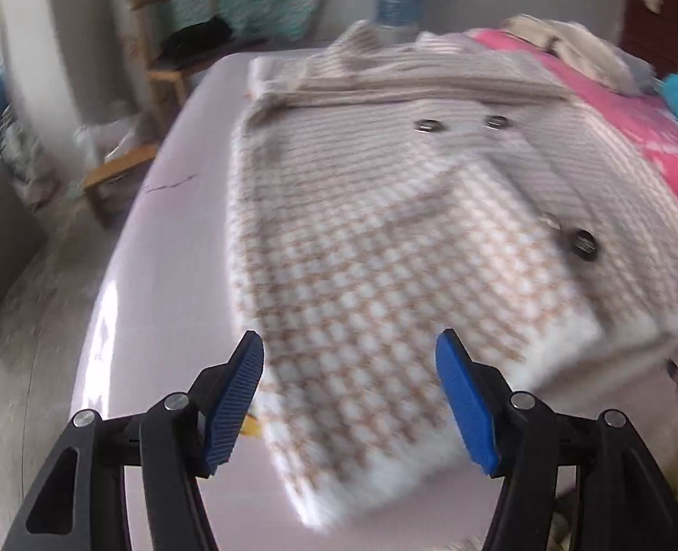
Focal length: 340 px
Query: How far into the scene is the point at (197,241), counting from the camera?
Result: 9.0 in
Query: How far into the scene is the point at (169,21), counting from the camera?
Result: 47.4 in
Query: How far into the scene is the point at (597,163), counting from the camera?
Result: 10.7 in
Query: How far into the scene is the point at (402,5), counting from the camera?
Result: 50.7 in
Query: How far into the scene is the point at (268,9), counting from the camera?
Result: 52.4 in
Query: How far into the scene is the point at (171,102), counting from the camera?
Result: 50.6 in
